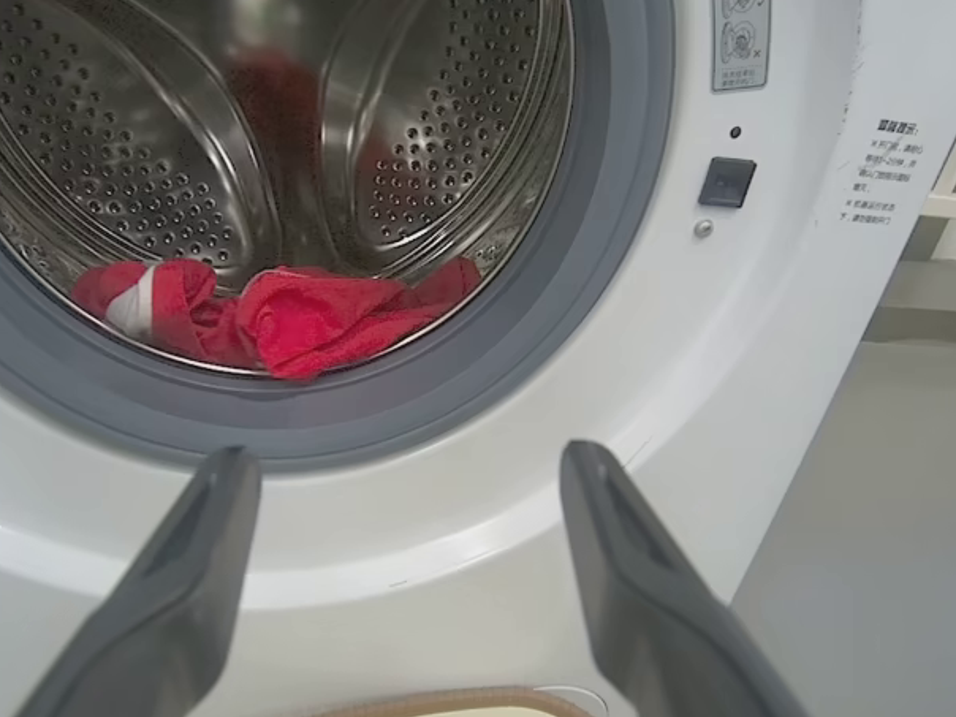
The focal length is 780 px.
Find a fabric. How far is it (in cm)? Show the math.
Pixel: (312, 322)
Opposite edges: (105, 320), (437, 318)
Apparent span = √((437 - 105)² + (320 - 318)²) = 332 px
Real span ≈ 17.5 cm
Depth = focal length × real span / apparent span = 780 × 17.5 / 332 = 41.1 cm
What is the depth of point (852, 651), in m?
0.753
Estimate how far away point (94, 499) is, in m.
0.394
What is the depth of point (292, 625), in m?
0.463
